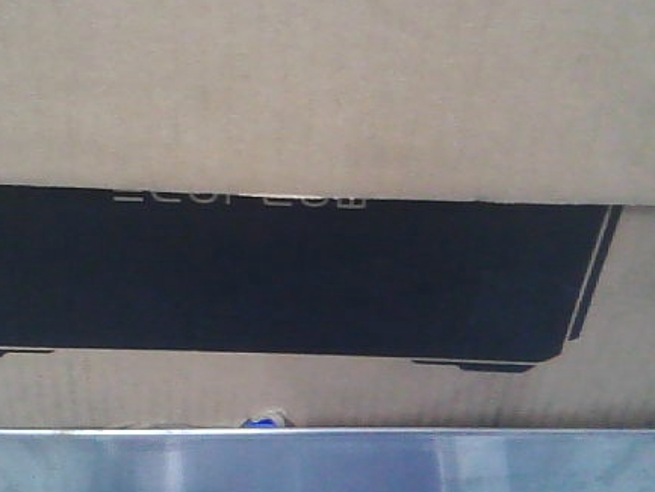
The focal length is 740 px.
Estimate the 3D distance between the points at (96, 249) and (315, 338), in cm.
8.6
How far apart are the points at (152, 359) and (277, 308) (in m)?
0.05
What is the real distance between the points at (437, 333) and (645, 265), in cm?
7.5
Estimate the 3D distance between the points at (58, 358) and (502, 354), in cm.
16.7
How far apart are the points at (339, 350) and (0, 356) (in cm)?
12.7
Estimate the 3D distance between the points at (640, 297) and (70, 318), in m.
0.20
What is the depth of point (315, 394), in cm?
29.0
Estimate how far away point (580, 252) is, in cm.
25.7
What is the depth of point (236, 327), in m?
0.27
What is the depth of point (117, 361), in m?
0.28
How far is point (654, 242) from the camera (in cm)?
25.5
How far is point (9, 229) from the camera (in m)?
0.25
